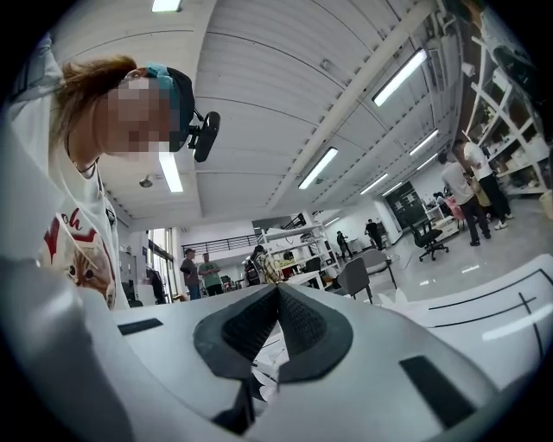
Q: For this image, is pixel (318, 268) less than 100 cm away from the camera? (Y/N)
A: N.
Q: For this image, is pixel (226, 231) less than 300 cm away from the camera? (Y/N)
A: N.
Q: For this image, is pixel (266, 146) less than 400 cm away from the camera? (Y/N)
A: Y.
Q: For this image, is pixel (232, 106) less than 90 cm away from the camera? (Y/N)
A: N.
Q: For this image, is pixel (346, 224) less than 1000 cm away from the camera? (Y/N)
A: Y.
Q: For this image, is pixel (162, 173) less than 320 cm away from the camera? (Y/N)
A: Y.
